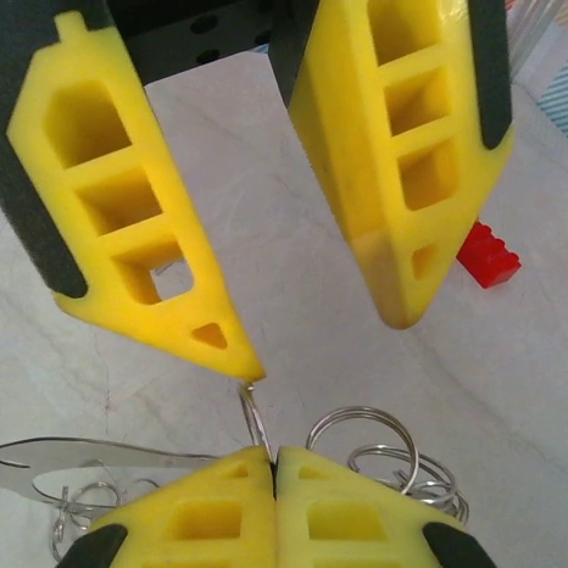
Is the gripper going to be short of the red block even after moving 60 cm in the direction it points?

No

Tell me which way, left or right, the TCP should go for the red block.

Right

